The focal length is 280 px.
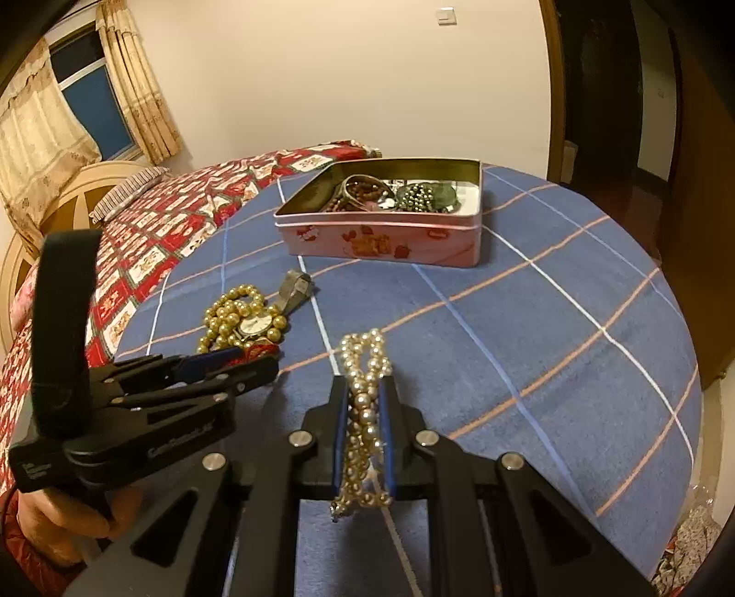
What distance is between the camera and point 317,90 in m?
1.254

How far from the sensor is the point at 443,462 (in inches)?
2.58

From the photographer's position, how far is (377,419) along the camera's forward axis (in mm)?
106

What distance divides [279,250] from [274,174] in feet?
0.956

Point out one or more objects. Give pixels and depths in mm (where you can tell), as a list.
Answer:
- pink tin [381, 239]: 234 mm
- pearl strand [365, 354]

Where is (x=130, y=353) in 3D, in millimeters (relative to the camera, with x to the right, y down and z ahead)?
(-250, 43, 230)

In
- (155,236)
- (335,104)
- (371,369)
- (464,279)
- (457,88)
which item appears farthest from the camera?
(335,104)

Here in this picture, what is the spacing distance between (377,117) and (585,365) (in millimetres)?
1570

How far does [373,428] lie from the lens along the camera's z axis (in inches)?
4.20

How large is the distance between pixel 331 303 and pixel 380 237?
0.070 meters

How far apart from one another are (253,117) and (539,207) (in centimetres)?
211.9

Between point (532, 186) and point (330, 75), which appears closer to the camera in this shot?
point (532, 186)

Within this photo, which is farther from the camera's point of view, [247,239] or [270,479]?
[247,239]

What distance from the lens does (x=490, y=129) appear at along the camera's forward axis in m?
1.012

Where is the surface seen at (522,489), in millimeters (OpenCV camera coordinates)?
(41, 44, 52)

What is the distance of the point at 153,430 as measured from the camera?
77 millimetres

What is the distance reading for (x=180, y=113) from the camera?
1.480 meters

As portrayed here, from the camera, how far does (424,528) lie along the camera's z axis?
0.344 feet
